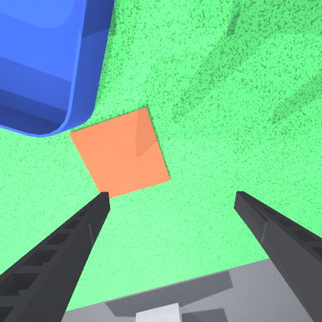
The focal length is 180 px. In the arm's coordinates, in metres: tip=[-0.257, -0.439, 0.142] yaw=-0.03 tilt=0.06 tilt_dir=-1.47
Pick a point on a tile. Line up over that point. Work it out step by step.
Tile: pixel (122, 153)
Spot straight below the gripper: (166, 162)
Error right in the picture ≈ -0.045 m
Error up in the picture ≈ 0.012 m
Picture right, in the arm's axes = (cos(yaw), sin(yaw)) = (cos(-0.03), sin(-0.03)) = (1.000, -0.030)
Picture up, in the arm's axes = (-sin(yaw), cos(yaw)) = (0.030, 1.000)
Move = error right × picture right + error up × picture up = -0.045 × (1.000, -0.030) + 0.012 × (0.030, 1.000) = (-0.045, 0.013) m
Goal = tip + move = (-0.257, -0.439) + (-0.045, 0.013) = (-0.302, -0.426) m
Length of the move = √((-0.045)² + 0.013²) = 0.047 m
Lined up to begin with (within 0.02 m)? 0.047 ≥ 0.02, so no
